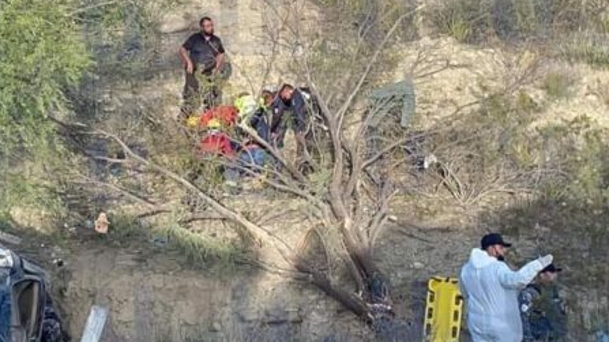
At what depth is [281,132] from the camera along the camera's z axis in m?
16.4

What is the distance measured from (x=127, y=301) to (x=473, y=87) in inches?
281

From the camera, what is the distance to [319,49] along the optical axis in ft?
55.5

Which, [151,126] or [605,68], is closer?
[151,126]

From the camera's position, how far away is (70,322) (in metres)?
15.1

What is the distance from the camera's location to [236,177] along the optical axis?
16.0 m

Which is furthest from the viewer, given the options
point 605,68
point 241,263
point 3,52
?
point 605,68

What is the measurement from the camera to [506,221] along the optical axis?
17077 millimetres

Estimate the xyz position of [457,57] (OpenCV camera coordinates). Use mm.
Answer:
(2510, -1865, 20896)

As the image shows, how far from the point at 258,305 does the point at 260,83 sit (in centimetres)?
449

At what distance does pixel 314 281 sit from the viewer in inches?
609

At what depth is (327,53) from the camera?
1687cm

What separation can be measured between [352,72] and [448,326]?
4630 millimetres

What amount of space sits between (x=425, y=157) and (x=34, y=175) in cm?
518

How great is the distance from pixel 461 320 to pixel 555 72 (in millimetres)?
7761

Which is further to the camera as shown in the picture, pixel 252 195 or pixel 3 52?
pixel 252 195

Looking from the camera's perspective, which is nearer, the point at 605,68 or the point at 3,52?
the point at 3,52

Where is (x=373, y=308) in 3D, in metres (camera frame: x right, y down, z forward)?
(0.81, 1.62, 14.80)

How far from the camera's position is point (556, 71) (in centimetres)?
2019

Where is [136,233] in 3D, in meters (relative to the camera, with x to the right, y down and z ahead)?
(-2.23, 0.84, 16.58)

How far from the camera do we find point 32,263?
45.6 ft

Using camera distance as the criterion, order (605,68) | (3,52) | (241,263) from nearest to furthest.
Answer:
(3,52)
(241,263)
(605,68)

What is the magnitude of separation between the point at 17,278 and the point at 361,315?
4585 millimetres
